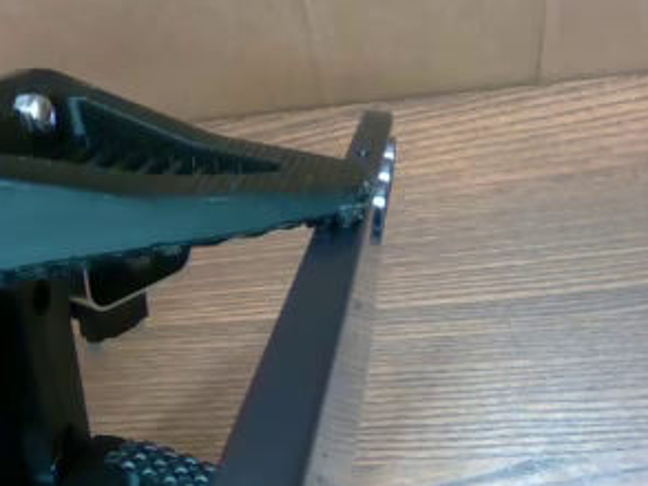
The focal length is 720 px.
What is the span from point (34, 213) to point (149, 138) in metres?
0.039

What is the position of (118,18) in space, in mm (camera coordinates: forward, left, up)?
(452, 127, 138)

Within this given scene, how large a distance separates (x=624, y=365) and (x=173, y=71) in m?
0.337

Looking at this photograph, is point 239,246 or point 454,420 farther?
point 239,246

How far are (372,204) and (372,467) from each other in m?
0.284

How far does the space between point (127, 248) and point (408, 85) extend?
412mm

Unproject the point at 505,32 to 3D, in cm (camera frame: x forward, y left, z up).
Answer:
(45.6, -11.4, 13.2)

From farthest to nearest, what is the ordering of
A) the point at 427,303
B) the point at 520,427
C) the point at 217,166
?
1. the point at 427,303
2. the point at 520,427
3. the point at 217,166

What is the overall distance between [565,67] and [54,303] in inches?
15.89

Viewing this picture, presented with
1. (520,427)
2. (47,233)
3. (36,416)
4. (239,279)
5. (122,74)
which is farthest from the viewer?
(122,74)

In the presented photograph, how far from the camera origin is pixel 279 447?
67 mm

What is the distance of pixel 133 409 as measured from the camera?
1.392ft

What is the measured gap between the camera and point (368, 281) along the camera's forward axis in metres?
0.122

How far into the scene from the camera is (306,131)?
509mm

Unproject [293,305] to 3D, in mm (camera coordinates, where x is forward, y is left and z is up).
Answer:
(93, 4, -8)

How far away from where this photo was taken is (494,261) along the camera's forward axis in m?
0.430

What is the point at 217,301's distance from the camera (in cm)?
45.2

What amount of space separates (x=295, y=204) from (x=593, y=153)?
389mm

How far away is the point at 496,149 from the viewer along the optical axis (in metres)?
0.472

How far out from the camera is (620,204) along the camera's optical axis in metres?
0.433

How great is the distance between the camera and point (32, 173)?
0.343 feet

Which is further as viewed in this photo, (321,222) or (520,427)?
(520,427)
